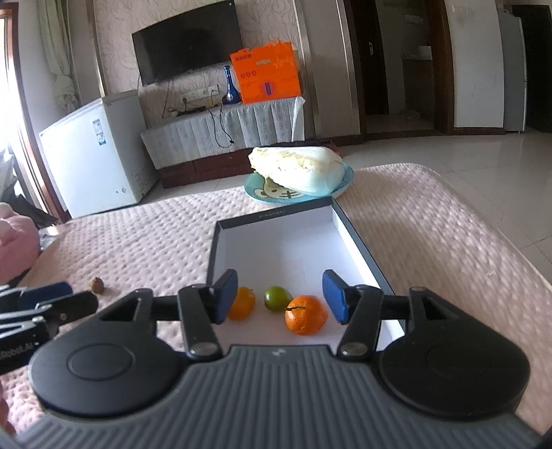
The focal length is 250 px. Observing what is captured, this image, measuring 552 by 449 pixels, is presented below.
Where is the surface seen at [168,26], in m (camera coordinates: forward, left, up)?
(1.530, 0.913, 1.515)

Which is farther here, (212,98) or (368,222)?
(212,98)

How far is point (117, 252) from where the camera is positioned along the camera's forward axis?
0.412 metres

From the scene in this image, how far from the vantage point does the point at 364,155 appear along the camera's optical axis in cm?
194.0

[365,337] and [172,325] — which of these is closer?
[365,337]

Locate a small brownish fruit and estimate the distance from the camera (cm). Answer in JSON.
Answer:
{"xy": [97, 284], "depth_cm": 31.5}

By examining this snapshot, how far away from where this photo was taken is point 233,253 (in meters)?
0.355

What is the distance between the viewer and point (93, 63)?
1636 mm

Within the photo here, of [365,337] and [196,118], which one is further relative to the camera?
[196,118]

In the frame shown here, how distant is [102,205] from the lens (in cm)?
173.0

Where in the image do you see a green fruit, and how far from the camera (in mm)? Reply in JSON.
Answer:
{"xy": [277, 298], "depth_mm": 249}

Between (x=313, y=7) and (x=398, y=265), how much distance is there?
6.909ft

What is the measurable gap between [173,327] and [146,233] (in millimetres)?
257

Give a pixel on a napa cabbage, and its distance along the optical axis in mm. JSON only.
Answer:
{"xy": [298, 168], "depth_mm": 424}

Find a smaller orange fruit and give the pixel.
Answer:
(242, 302)

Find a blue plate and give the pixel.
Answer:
(255,195)

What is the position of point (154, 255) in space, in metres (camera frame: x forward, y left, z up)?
(0.391, 0.212, -0.073)

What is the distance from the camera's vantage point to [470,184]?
1338 millimetres

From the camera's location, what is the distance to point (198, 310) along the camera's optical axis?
0.075 m

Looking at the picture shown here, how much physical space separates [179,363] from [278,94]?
1.739 m

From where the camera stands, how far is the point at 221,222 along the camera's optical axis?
0.366 meters

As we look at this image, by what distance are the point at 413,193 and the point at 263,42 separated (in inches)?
74.81
